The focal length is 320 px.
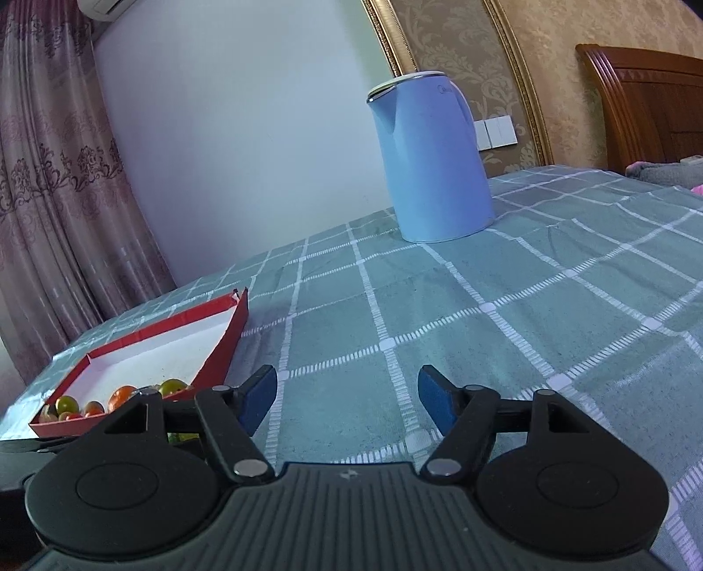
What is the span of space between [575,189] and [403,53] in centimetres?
64.5

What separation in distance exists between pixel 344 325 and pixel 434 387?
20.1 centimetres

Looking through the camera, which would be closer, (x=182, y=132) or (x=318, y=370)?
(x=318, y=370)

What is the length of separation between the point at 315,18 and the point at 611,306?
1187mm

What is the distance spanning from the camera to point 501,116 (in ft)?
2.608

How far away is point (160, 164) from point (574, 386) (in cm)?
150.2

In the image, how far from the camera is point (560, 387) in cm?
15.2

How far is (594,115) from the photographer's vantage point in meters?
0.731

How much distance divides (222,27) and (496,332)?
1354 mm

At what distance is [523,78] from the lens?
715mm

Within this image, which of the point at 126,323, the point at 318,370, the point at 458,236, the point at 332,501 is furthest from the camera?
the point at 126,323

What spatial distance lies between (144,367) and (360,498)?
1.374ft

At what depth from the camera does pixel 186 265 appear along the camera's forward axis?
1.366 meters

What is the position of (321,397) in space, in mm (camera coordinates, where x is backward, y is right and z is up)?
(-225, -18, -74)

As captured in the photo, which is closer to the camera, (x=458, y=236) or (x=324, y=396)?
(x=324, y=396)

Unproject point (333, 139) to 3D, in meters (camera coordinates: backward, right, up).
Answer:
(-1.029, -0.047, 0.517)

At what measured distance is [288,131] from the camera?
1042 mm

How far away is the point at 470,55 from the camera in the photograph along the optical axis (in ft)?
2.390

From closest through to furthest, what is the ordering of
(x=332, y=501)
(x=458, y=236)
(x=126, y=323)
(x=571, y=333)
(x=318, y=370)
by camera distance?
(x=332, y=501), (x=571, y=333), (x=318, y=370), (x=458, y=236), (x=126, y=323)

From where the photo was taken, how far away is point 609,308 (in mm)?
187

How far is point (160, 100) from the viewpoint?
1.038 metres

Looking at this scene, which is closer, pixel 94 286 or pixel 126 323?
pixel 126 323

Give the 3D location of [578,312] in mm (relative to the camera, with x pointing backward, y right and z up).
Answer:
(-201, 171, -15)
